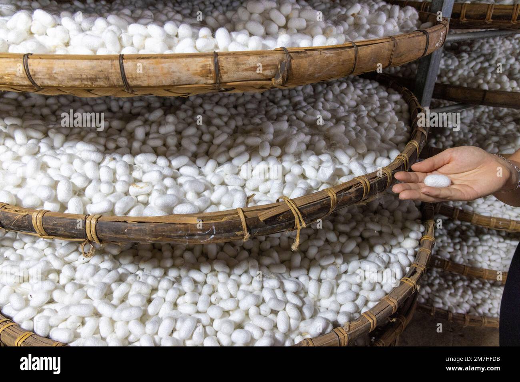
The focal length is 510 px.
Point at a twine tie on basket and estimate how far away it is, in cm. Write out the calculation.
Location: (297, 219)
Edges: (286, 196), (297, 248)
Size in pixels = sqrt((297 - 286)**2 + (248 - 196)**2) = 53 px
Physical size ~ 8.0 cm
Depth = focal length * physical size / size in pixels = 510 * 8.0 / 53 = 77.0 cm
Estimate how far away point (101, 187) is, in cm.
80.0
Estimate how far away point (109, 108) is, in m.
0.952
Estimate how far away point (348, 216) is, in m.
1.042
